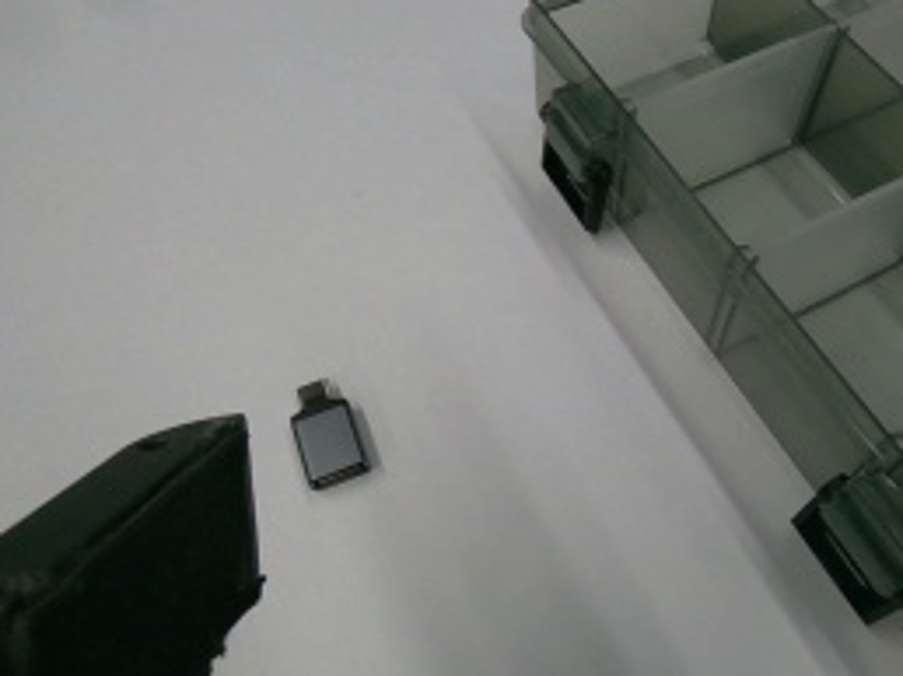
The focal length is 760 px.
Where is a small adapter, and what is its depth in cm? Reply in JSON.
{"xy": [330, 446], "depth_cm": 17.9}
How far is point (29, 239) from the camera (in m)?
0.218
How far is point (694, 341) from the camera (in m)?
0.197
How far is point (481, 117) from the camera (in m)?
0.237
